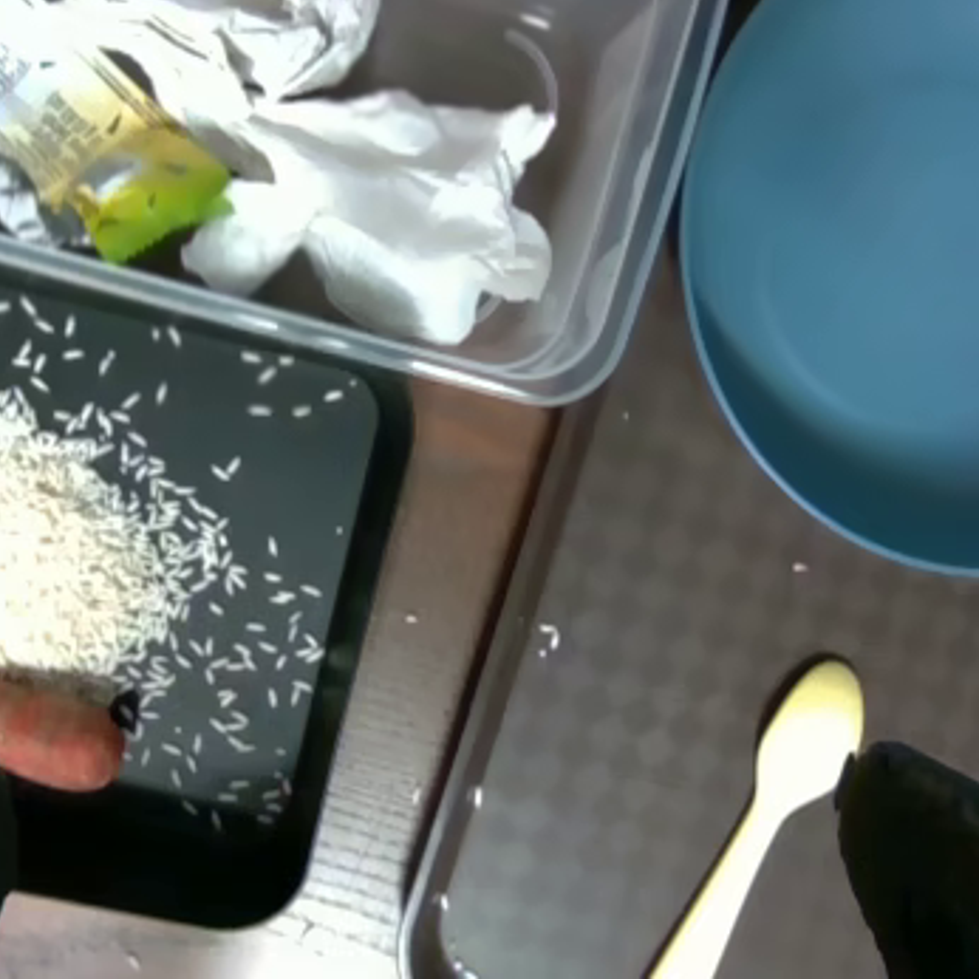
- Give me the side offset to the black tray seen at 355,527, measured from the fingertips.
A) 2.2 centimeters left B) 2.2 centimeters right
- A)
- Give me the side offset to the yellow-green packet seen at 120,171, measured from the fingertips.
A) 8.7 centimeters right B) 8.7 centimeters left
- B)
- If the hand keeps moving straight where it points, how far until the fingertips are level with the yellow-green packet seen at 120,171?
A) 5.0 centimeters B) 20.5 centimeters C) 10.1 centimeters D) 41.8 centimeters
- B)
- In the wrist cam, what up/down offset separates the end effector's pointing axis from the yellow-green packet seen at 120,171?
A) 3.3 centimeters up B) 3.3 centimeters down
- A)
- How far must you still advance to be level with the black tray seen at 355,527?
A) 163.0 centimeters B) 20.1 centimeters C) 81.1 centimeters D) 40.3 centimeters
- B)
